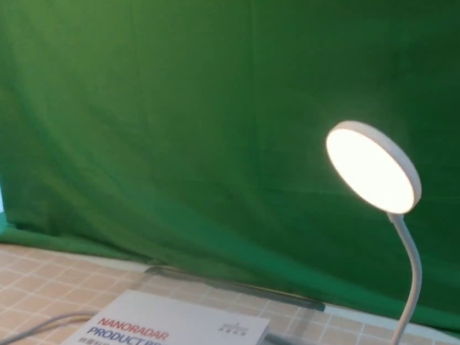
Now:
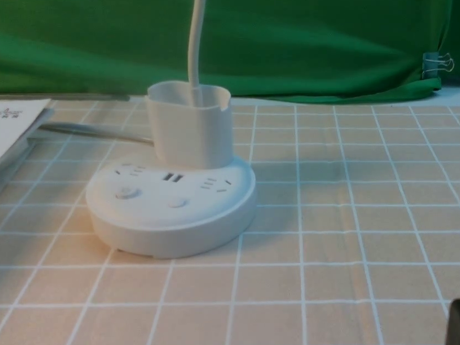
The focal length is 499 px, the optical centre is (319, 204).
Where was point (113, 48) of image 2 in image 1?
[321, 266]
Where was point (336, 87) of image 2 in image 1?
out of view
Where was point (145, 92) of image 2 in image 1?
[338, 306]
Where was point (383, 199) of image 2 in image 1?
out of view
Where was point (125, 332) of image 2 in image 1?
out of view
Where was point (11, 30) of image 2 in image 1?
[249, 242]
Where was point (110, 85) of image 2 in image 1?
[312, 295]
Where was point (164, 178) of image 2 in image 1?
out of view
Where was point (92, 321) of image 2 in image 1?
out of view
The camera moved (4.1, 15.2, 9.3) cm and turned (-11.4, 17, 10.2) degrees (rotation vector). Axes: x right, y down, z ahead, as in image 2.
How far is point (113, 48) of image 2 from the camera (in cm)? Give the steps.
In image 1: (321, 266)
Lens distortion: small
Corrected for the turn = (321, 266) rotated by (11.4, -17, -10.2) degrees = (172, 179)
Shift in y = 179 - 48 = 131 px
Pixels from centre = 179 - 204 = -25 px
Depth = (focal length * move down - pixels from centre * move ahead) / shift = (499 * 15.2 - (-25) * 9.3) / 131 = (7584.8 - (-232.5)) / 131 = 7817.3 / 131 = 59.7 cm
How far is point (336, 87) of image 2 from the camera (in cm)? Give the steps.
In image 1: out of view, so can't triangulate
Depth by eye ≈ 62.8 cm
